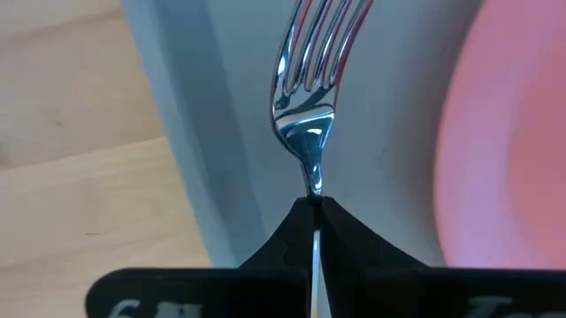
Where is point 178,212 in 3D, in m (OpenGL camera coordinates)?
(-0.049, -0.023, -0.131)

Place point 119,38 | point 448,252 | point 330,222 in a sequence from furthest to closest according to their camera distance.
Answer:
point 448,252, point 119,38, point 330,222

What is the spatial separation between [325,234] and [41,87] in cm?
12.1

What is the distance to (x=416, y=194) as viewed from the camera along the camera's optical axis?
131mm

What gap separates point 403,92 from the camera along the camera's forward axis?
11.5 cm

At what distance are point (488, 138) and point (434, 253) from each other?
0.063 metres

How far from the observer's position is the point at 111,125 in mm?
116

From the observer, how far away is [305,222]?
0.270 feet

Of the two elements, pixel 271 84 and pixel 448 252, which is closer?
pixel 271 84

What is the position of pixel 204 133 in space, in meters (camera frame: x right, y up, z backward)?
(-0.033, 0.012, -0.117)

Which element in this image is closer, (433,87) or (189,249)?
(433,87)

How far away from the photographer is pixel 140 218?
0.131 metres

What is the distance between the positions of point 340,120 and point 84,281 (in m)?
0.148

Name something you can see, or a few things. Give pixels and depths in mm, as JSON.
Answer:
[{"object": "fork", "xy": [311, 84], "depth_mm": 102}]

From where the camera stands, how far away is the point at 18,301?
14.5cm

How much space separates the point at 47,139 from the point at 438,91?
161 mm

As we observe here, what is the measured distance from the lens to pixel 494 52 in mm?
103

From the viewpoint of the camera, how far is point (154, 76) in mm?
110
